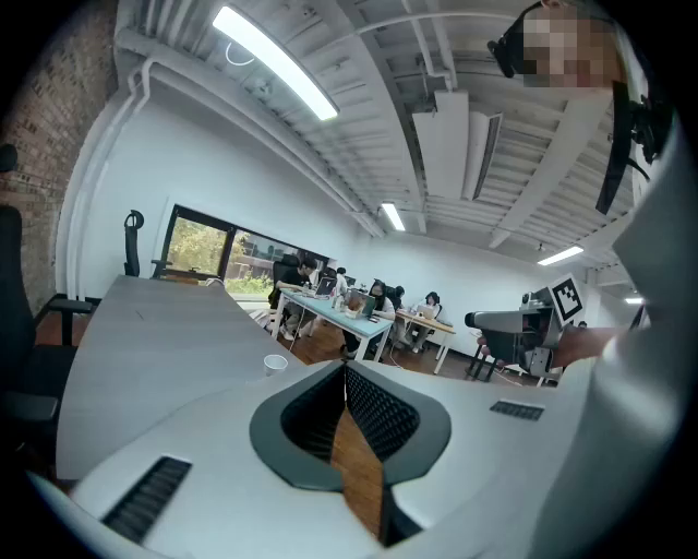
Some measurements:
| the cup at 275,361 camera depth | 48 cm |
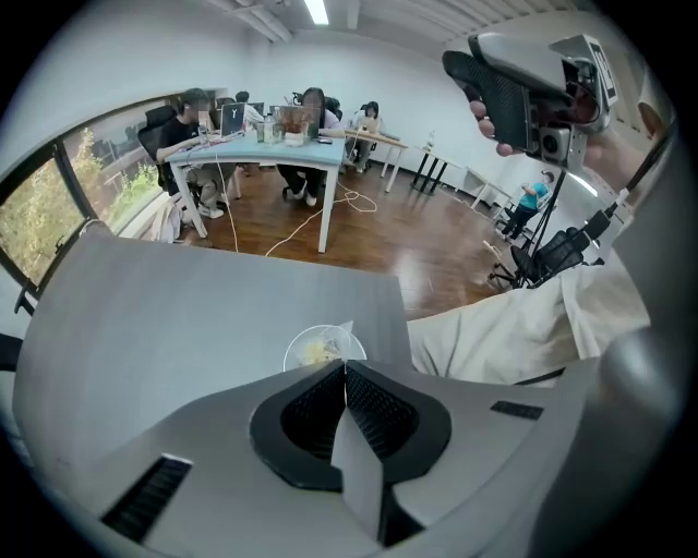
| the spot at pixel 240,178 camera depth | 191 cm |
